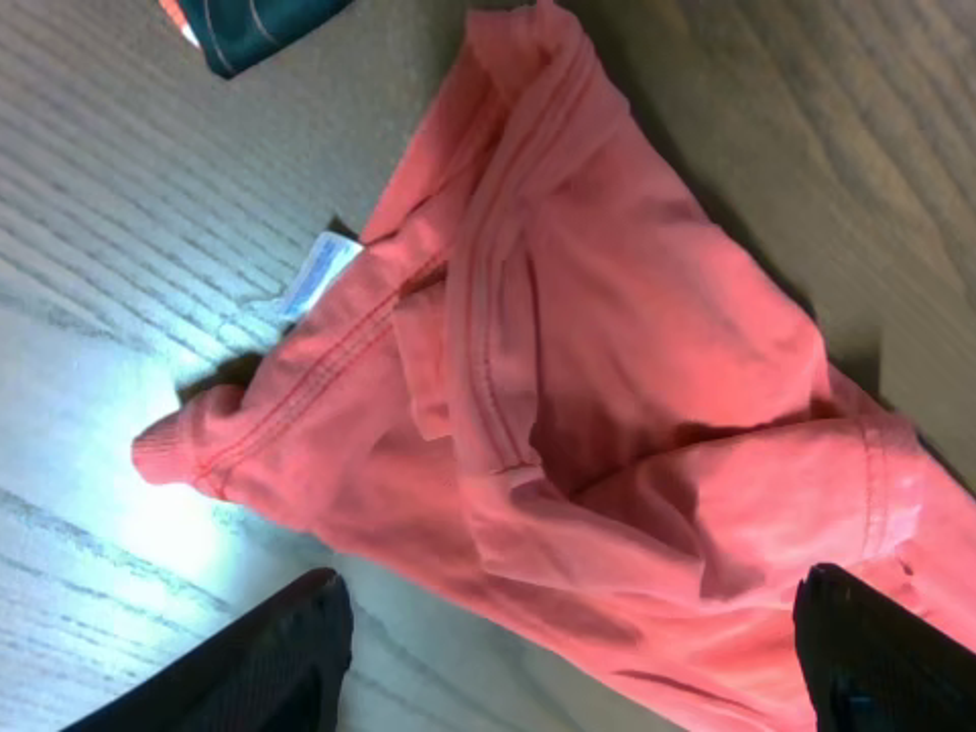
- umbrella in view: N
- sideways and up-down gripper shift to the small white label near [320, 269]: left by 80 mm and up by 8 mm
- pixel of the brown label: not in view
